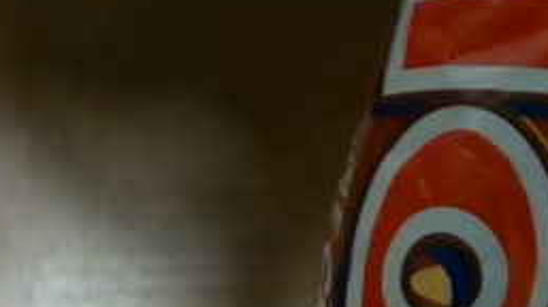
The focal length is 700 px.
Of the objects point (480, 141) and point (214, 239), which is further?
point (214, 239)

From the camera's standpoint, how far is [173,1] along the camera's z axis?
137mm

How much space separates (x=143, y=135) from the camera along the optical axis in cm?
14.1

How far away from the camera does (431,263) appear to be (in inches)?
2.59

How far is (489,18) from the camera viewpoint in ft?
0.23

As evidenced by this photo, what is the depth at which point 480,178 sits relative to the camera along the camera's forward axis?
6.6 centimetres

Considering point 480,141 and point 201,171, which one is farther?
point 201,171

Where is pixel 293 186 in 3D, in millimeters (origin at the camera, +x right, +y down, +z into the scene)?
(5, 7, 147)

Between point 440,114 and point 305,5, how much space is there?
77 millimetres

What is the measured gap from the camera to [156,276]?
0.15 meters

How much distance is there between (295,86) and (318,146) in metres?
0.01

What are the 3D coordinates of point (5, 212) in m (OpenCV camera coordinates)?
(-0.049, 0.011, 0.140)

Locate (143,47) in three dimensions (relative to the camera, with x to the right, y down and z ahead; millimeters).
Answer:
(-24, -20, 138)

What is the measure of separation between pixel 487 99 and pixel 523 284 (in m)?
0.02

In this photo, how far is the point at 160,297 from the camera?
0.484 ft

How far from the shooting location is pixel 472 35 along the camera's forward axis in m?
0.07

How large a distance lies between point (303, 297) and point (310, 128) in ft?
0.12

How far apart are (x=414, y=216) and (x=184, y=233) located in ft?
0.28

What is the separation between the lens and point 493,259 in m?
0.06

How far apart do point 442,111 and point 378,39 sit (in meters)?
0.08
